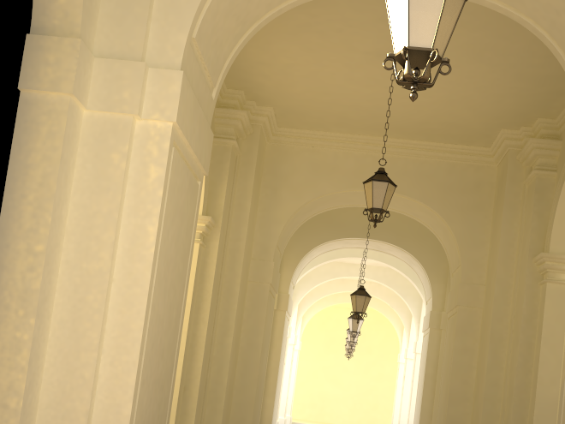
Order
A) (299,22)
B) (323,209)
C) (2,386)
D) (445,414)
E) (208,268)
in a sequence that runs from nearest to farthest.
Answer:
(2,386) < (299,22) < (208,268) < (445,414) < (323,209)

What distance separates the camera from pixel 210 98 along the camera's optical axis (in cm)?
745

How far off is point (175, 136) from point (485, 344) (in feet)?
28.5

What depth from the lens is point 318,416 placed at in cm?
3939

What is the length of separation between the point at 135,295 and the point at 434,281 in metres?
13.8

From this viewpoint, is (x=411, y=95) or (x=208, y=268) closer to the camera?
(x=411, y=95)

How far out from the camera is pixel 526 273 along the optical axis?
1234 cm

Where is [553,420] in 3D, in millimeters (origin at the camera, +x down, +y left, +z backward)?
(3232, -4243, -11391)

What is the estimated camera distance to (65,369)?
5.66 metres

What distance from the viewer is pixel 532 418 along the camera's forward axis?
453 inches

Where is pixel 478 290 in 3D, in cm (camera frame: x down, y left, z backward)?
(148, -369, -1403)

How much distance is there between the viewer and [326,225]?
19214mm

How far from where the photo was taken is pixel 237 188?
13.9 metres

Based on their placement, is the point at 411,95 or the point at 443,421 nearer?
the point at 411,95

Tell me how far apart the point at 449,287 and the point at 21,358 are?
47.3 feet

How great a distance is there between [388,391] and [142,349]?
116 ft

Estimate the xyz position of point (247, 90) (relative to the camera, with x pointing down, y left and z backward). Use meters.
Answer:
(-2.06, 0.60, -13.36)

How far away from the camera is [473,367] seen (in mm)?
13728

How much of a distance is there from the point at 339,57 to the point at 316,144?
11.0ft

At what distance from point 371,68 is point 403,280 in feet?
55.2

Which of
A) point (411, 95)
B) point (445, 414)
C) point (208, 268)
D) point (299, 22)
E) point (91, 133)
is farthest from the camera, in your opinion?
point (445, 414)

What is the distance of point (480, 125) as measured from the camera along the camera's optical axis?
13.5 metres

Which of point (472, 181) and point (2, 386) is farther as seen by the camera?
point (472, 181)
